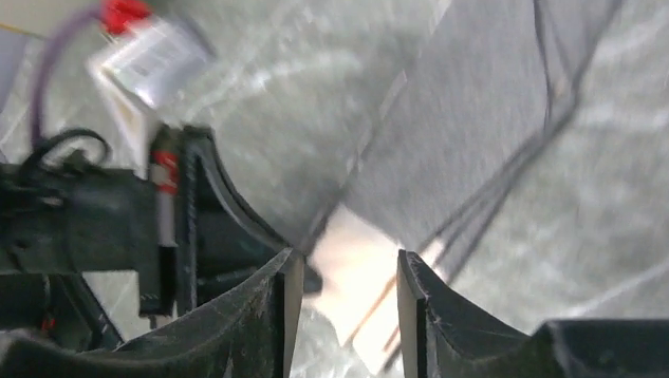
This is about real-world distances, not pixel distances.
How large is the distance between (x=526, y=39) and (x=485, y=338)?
0.743 ft

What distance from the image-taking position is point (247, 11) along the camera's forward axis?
387mm

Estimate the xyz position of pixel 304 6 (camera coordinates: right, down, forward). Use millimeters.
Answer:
(-22, -137, 352)

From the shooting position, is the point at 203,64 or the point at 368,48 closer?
the point at 203,64

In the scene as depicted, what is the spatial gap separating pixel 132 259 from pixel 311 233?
11.8 cm

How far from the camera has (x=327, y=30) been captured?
33.6 cm

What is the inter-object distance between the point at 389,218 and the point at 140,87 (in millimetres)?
156

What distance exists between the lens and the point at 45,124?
0.554 m

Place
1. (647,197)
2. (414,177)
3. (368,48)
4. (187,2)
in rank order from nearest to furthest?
(647,197) < (414,177) < (368,48) < (187,2)

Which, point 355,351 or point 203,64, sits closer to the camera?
point 203,64

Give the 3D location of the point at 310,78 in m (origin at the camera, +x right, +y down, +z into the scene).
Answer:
(-0.017, -0.080, 0.338)

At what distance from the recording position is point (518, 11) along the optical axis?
25.8cm

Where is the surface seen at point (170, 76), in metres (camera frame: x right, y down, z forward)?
(-0.073, -0.050, 0.213)

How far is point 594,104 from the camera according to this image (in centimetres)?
22.9

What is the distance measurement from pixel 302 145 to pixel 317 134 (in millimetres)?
14

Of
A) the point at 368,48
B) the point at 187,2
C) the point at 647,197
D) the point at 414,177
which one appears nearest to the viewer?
the point at 647,197

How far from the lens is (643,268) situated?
0.677 ft

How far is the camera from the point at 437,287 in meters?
0.106

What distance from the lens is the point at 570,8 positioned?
24.2 centimetres

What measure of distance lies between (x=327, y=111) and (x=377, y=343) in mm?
160

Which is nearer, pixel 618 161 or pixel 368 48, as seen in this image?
pixel 618 161

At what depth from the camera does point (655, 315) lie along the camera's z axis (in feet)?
0.659

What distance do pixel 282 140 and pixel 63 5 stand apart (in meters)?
0.233
